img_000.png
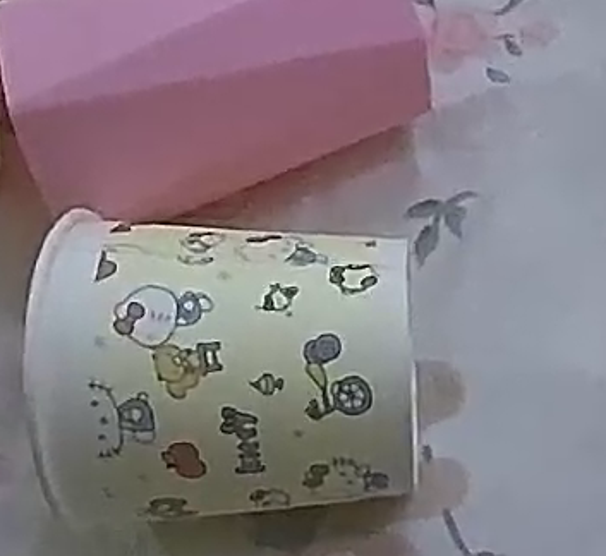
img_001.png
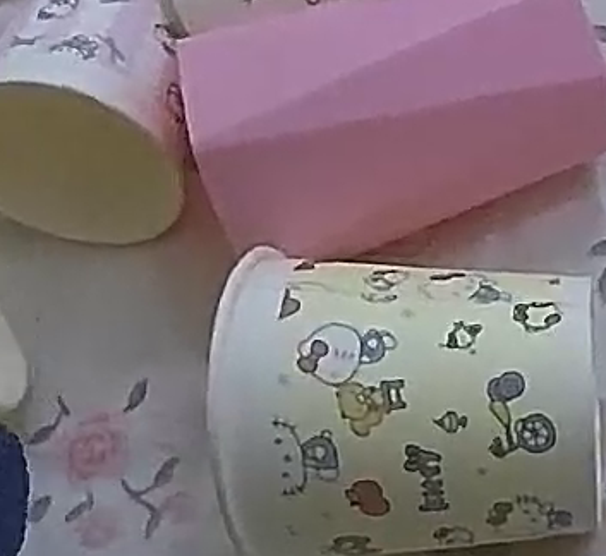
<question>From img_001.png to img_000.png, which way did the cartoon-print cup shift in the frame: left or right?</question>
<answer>Left</answer>
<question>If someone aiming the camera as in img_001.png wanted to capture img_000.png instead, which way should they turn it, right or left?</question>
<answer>Right</answer>
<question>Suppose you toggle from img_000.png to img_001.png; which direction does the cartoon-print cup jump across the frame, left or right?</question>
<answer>Right</answer>
